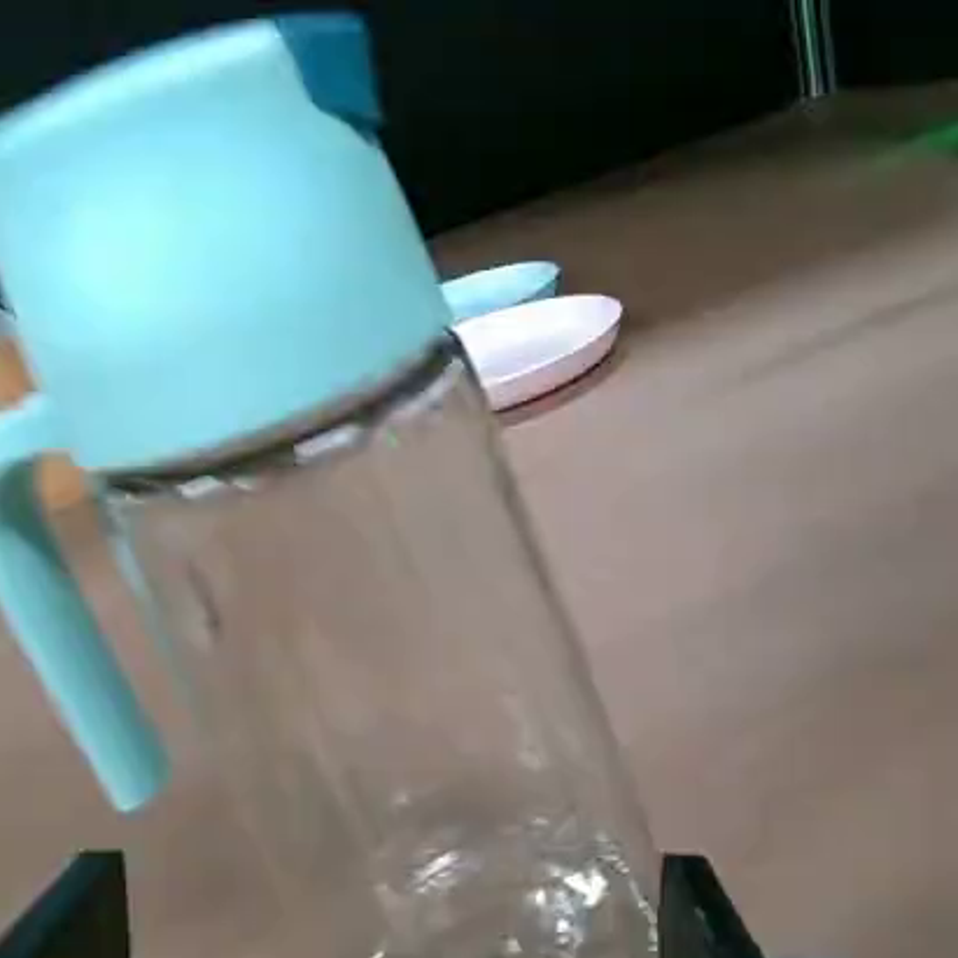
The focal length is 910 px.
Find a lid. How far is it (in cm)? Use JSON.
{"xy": [201, 234], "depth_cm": 11.9}
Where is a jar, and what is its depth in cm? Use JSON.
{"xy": [395, 770], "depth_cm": 15.1}
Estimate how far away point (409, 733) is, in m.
0.149
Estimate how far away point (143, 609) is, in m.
0.483
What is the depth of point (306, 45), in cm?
12.1
